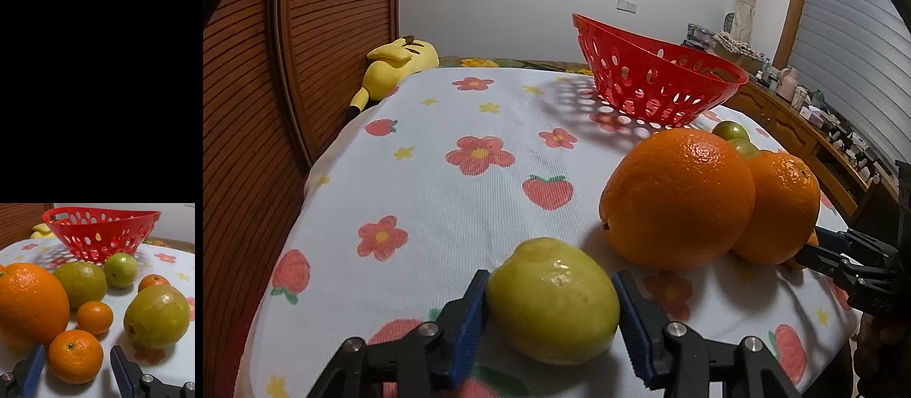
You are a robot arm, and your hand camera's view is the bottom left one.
Which is nearest the camera out of the green round fruit at (121, 270) and the small mandarin at (75, 356)?
The small mandarin.
Camera-wise, the red perforated basket at (101, 223) or the big oranges at (29, 304), which is closer?
The big oranges.
Tell me the width of the small mandarin at (75, 356) in the real world.
~4.3 cm.
Give the 3D distance separating the small mandarin at (75, 356) and the green round fruit at (121, 270).
~13.6 cm.
